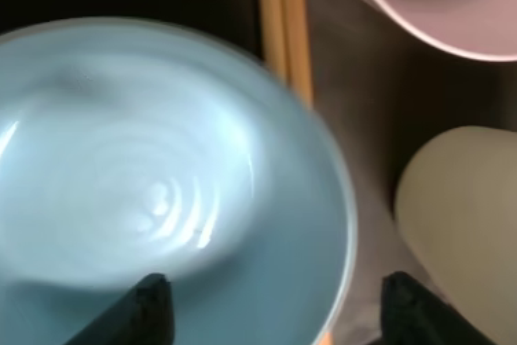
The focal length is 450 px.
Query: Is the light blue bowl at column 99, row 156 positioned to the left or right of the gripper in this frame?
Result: In this image, the light blue bowl sits on the gripper's left.
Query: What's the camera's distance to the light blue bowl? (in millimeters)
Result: The depth of the light blue bowl is 145 mm.
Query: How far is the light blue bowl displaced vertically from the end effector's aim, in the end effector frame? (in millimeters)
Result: To bring the jaws onto the light blue bowl vertically in the wrist view, the gripper should travel 4 mm up.
